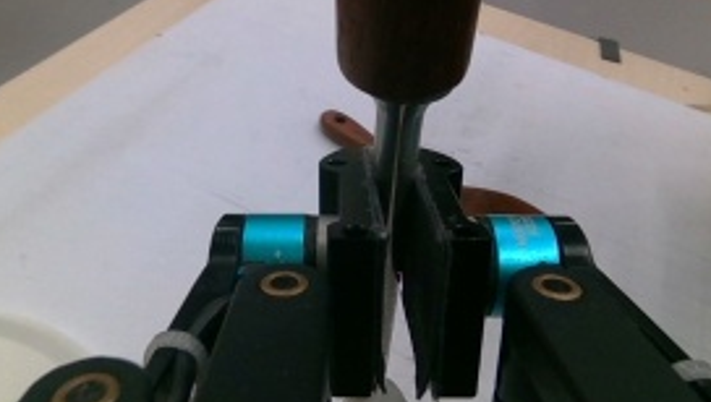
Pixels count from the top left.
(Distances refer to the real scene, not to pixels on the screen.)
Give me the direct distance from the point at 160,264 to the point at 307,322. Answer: roughly 31 centimetres
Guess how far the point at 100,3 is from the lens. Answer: roughly 167 centimetres
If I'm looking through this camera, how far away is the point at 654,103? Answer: roughly 54 centimetres
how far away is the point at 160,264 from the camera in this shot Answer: roughly 34 centimetres
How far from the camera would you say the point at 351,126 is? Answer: roughly 43 centimetres
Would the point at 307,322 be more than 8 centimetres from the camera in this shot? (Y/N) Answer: N
